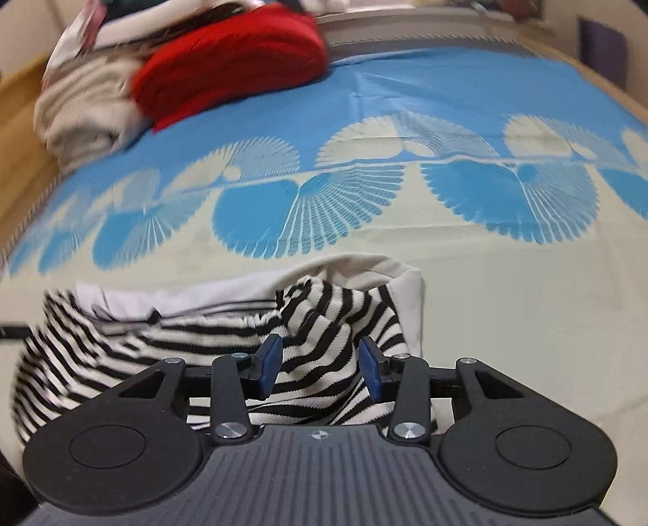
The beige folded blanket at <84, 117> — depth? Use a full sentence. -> The camera is separated from the beige folded blanket at <84, 117> by 28.1 inches.
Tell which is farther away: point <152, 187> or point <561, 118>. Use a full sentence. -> Of point <152, 187> and point <561, 118>, the one with the larger depth is point <152, 187>.
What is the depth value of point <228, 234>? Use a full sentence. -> The camera is separated from point <228, 234> by 14.8 inches.
